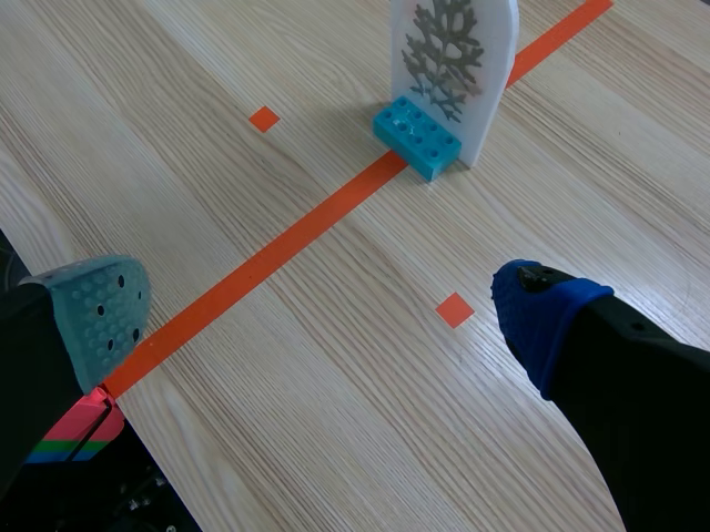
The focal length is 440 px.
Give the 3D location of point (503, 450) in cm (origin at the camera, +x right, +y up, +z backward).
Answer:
(9.0, -11.9, -27.3)

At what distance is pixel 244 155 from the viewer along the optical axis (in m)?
0.349

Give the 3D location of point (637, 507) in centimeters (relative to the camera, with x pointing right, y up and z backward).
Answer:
(4.6, -4.0, -7.1)

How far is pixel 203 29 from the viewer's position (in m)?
0.398

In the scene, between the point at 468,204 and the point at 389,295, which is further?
the point at 468,204

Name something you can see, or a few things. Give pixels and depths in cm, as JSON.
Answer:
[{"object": "leaf card", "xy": [455, 55], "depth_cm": 26.6}]

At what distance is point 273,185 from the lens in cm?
33.9

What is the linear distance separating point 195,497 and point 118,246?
185 millimetres

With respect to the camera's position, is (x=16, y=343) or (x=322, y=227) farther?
(x=322, y=227)

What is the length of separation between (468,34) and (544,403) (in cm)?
23.4

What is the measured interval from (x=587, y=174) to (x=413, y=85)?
0.513ft

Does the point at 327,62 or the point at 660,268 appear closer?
the point at 660,268

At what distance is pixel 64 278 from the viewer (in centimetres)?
8.7

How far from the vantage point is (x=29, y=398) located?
0.078 meters

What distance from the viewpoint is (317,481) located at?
26.7 centimetres

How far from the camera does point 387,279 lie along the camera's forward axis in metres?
0.313

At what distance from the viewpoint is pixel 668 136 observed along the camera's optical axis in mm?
356

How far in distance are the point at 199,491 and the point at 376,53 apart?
14.53 inches
